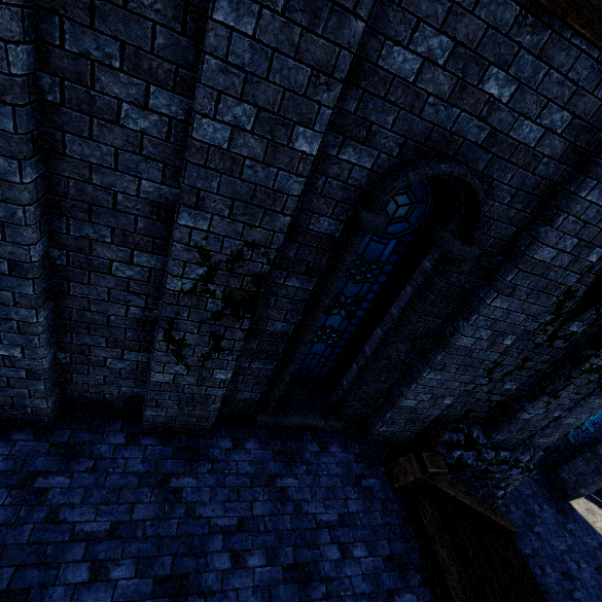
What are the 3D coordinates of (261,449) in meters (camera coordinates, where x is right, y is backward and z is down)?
(-0.62, -5.25, 2.37)

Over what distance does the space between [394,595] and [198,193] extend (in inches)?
216

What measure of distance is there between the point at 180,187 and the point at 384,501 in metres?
5.45

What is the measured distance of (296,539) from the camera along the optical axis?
4435mm

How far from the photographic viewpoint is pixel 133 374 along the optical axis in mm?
4459

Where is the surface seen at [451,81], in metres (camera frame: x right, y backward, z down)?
(1.29, -2.82, -1.88)

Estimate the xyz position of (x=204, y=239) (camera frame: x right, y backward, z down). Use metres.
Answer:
(-0.90, -3.08, -0.57)

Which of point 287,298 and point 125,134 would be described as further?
point 287,298

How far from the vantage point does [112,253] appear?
334 centimetres

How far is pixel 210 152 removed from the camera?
263cm

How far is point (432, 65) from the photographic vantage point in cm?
273

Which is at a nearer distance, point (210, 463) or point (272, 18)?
point (272, 18)

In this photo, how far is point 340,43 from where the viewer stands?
2314mm

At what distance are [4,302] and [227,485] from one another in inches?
137

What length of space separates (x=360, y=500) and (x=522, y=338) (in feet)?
12.1

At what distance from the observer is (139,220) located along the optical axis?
318cm

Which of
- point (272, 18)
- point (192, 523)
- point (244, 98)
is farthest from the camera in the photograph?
point (192, 523)

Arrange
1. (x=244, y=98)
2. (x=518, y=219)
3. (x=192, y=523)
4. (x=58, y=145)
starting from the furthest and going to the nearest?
(x=192, y=523) → (x=518, y=219) → (x=58, y=145) → (x=244, y=98)

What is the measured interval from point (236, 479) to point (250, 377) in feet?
4.81

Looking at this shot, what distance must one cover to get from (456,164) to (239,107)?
6.71 ft

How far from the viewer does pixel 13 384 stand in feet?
12.7

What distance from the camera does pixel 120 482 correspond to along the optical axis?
4226 mm

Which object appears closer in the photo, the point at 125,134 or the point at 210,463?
the point at 125,134
